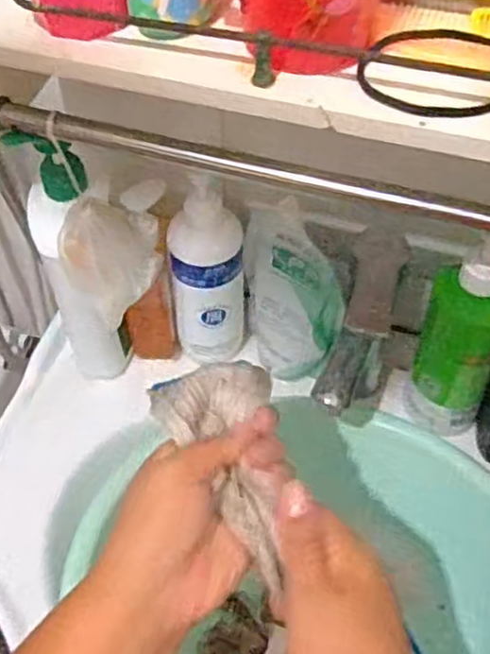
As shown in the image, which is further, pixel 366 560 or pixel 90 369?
pixel 90 369

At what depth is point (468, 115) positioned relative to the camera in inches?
14.70

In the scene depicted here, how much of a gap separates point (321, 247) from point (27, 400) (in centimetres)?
33.0

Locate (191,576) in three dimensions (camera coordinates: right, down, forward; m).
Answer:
(-0.028, 0.124, 0.391)

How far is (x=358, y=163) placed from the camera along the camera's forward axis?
1.876ft

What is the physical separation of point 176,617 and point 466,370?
0.33 meters

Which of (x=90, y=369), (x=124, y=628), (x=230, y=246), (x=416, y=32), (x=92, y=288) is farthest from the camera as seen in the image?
(x=90, y=369)

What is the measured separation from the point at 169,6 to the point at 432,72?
0.491 feet

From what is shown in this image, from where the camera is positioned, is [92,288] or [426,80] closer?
[426,80]

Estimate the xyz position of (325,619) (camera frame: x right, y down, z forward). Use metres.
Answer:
(0.037, 0.137, 0.375)

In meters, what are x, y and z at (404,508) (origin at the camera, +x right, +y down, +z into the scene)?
(0.138, 0.156, 0.680)

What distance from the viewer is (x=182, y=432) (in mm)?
423

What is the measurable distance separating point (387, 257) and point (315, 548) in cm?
25.3

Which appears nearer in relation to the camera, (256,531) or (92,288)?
(256,531)

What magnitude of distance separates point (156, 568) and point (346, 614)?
0.09 meters

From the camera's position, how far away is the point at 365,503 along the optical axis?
70.5 centimetres

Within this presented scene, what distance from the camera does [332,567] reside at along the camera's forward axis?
0.39 meters

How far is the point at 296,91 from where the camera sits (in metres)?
0.39

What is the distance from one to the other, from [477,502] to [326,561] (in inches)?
11.03

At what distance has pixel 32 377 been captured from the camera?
72.2cm

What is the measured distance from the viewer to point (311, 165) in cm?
58.6

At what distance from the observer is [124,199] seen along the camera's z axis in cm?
60.1

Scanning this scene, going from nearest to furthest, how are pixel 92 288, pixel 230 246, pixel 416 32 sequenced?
1. pixel 416 32
2. pixel 92 288
3. pixel 230 246
